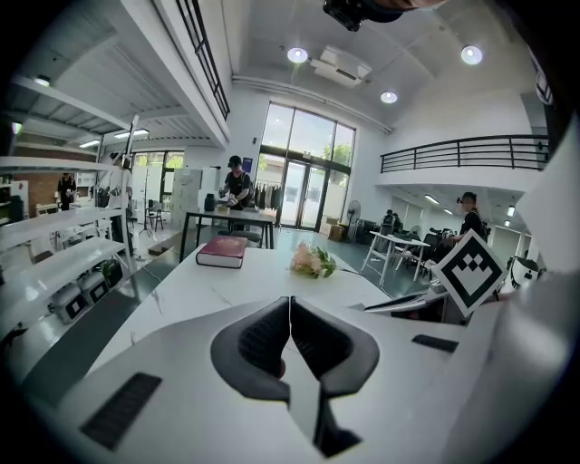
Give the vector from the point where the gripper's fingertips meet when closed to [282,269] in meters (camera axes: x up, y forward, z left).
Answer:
(-0.107, 0.406, 0.030)

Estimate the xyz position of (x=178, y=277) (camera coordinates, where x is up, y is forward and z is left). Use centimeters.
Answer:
(-15.0, 33.7, 32.8)

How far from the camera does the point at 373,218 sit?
5.079m

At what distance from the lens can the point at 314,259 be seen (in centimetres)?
47.7

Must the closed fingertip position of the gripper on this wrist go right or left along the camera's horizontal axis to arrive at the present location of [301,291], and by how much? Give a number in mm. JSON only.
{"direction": "right", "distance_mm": 32}

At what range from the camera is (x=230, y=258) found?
0.452m

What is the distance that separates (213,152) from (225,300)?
480.2cm

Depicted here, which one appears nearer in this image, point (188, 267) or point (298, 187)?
point (188, 267)

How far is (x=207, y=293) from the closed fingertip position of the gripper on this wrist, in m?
0.322

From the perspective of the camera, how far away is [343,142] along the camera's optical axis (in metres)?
4.650

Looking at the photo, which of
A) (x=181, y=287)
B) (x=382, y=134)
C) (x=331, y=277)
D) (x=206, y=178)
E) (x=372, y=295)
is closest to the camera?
(x=181, y=287)

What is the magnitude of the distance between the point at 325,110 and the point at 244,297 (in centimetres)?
598.2

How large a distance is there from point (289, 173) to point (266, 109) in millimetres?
2373

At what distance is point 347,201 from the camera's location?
16.172 feet

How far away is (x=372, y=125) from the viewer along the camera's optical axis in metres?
4.320

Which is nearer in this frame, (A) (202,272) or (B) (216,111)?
(A) (202,272)

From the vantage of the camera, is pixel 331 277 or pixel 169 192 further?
pixel 169 192

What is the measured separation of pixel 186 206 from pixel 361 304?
4703 mm

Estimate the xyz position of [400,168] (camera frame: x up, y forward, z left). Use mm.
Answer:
(2170, 3924, -4041)

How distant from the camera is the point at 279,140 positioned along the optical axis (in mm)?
4246

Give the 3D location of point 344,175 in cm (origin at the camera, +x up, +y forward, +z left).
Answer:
(207.4, 498.0, -222.5)

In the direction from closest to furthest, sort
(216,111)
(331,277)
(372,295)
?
(372,295) < (331,277) < (216,111)

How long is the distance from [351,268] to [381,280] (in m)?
1.880

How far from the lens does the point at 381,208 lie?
5.059m

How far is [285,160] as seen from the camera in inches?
175.35

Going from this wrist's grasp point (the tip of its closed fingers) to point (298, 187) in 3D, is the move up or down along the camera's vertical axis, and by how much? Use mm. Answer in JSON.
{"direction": "up", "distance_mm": 1530}

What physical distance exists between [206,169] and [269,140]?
2259 mm
